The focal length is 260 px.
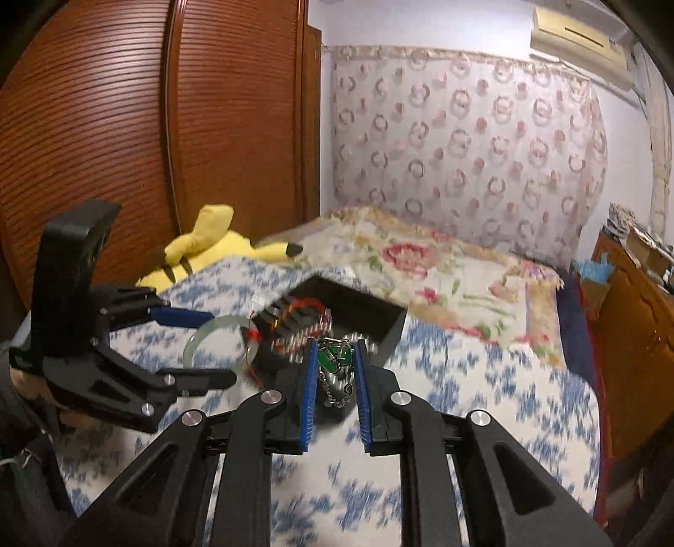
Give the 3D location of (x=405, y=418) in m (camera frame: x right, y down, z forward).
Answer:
(0.022, 0.042, 0.072)

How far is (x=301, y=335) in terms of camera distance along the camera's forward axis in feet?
0.885

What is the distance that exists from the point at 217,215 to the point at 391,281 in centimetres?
62.6

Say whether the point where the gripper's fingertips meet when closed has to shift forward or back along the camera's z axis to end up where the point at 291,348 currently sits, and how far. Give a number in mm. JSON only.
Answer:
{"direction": "forward", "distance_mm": 122}

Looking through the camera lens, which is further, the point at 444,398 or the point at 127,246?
the point at 127,246

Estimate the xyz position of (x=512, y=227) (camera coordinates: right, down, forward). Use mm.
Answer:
(1343, -427, 1620)

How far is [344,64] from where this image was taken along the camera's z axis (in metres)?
1.637

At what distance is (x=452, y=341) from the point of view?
30.2 cm

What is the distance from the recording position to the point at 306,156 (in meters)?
1.345

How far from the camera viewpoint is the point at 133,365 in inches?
4.54

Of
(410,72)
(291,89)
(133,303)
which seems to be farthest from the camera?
(410,72)

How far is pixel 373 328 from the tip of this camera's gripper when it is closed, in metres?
0.179

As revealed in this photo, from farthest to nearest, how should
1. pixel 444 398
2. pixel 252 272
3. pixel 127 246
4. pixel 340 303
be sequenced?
1. pixel 127 246
2. pixel 252 272
3. pixel 340 303
4. pixel 444 398

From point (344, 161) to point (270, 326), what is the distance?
2182mm

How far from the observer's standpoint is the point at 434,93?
1.454m

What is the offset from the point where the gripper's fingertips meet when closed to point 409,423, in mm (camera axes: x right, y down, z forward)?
(21, 6, -61)

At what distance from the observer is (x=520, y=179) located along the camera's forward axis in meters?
1.422

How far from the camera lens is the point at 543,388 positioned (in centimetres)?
22.1

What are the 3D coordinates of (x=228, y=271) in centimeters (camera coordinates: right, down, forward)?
(-19.7, -2.2, 44.9)

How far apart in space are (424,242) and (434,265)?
22.8cm

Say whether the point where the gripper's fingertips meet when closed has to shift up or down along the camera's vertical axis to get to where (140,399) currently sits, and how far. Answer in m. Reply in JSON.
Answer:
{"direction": "down", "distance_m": 0.026}

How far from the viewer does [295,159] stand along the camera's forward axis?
125.3 cm

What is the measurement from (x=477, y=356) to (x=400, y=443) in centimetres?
26.5

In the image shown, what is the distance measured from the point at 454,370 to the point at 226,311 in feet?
1.030

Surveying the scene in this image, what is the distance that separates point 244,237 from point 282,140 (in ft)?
1.678

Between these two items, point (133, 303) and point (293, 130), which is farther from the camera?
point (293, 130)

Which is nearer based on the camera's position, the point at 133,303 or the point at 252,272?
the point at 133,303
